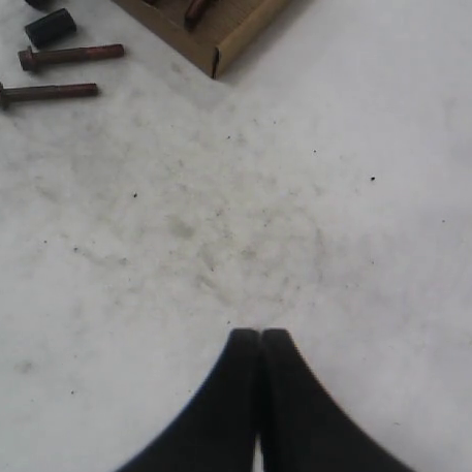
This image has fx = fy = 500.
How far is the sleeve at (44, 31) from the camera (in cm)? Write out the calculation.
Real size ≈ 3.4 cm
Opposite edges: (30, 39), (71, 18)
Size in the image = √((71 - 30)² + (39 - 18)²) = 46 px
Depth = focal length × real size / size in the image = 500 × 3.4 / 46 = 37.0 cm
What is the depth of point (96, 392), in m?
0.331
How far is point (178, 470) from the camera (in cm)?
6.4
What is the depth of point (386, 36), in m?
0.434
